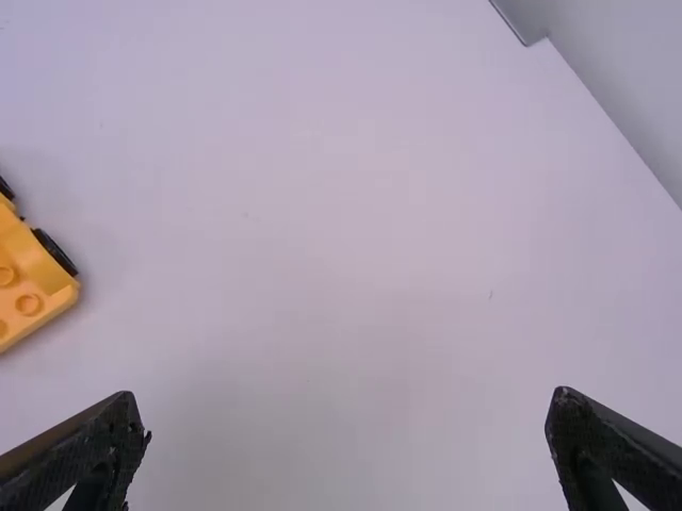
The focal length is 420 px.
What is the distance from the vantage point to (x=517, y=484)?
9.44 inches

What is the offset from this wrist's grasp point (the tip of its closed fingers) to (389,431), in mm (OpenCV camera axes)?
(25, 58, 132)

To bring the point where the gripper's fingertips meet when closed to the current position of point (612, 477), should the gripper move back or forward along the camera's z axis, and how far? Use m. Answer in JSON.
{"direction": "back", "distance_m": 0.022}

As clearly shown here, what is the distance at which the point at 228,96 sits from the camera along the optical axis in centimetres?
25.1

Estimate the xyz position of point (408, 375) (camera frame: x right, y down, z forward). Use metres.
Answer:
(0.038, 0.065, 0.238)

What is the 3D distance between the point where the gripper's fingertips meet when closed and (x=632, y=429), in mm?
55

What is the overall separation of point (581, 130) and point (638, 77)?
0.219 feet

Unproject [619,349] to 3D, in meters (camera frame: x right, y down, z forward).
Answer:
(0.192, 0.062, 0.287)

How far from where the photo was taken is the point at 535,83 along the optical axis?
0.332m

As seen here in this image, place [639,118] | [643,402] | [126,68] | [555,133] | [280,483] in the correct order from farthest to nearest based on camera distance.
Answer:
1. [639,118]
2. [555,133]
3. [643,402]
4. [126,68]
5. [280,483]

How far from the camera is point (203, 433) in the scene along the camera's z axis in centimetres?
20.0

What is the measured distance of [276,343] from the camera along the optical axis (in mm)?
221

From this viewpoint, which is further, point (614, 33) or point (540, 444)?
point (614, 33)

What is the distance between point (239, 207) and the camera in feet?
0.771

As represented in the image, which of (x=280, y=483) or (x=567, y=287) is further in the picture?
(x=567, y=287)

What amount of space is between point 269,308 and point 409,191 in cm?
11.8

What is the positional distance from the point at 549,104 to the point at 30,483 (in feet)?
1.237

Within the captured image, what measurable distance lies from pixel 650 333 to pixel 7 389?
1.274 ft

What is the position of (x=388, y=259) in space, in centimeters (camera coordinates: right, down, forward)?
(2.8, -0.1, 25.4)

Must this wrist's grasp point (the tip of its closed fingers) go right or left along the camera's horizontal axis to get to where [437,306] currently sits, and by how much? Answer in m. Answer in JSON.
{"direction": "right", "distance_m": 0.057}

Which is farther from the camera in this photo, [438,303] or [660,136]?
[660,136]

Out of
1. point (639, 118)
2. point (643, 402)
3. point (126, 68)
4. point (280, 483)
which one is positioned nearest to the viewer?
point (280, 483)

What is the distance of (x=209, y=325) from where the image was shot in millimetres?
214

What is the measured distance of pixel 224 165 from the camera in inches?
9.41

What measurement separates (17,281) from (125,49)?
0.146m

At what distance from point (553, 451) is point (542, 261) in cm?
21.9

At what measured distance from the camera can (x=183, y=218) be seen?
0.225 m
